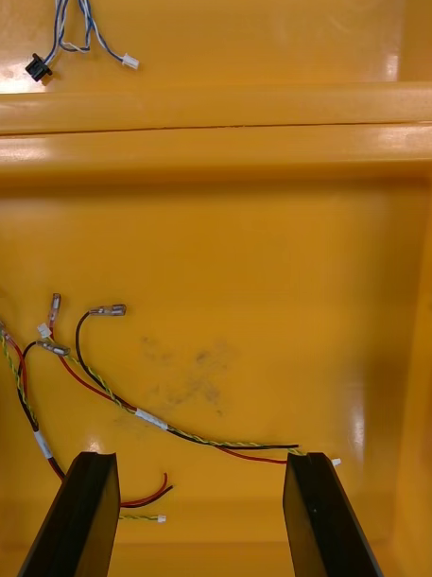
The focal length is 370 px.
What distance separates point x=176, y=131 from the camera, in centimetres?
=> about 14.9 centimetres
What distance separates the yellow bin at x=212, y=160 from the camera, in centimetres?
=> about 15.3 centimetres
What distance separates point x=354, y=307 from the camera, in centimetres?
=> about 23.8 centimetres
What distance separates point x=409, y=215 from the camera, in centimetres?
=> about 22.5 centimetres
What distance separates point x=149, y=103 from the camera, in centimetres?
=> about 14.7 centimetres
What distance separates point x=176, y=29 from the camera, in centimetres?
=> about 19.5 centimetres
